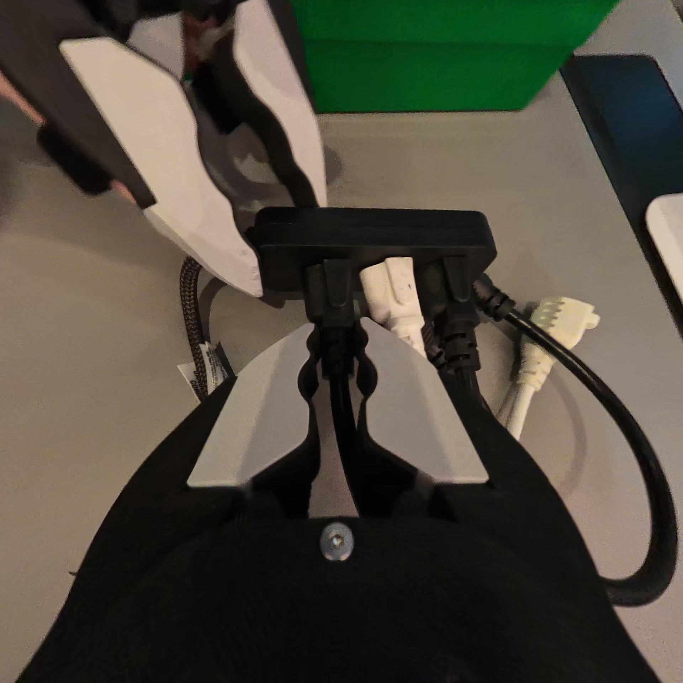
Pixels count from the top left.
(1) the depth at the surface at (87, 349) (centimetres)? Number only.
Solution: 17.3
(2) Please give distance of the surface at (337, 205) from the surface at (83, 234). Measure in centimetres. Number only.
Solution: 17.1
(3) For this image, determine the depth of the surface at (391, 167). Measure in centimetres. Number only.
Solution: 22.7
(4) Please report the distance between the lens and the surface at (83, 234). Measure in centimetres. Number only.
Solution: 18.9
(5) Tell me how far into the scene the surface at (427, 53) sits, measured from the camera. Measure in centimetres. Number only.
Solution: 19.5
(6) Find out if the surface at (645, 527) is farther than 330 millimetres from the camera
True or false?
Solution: false
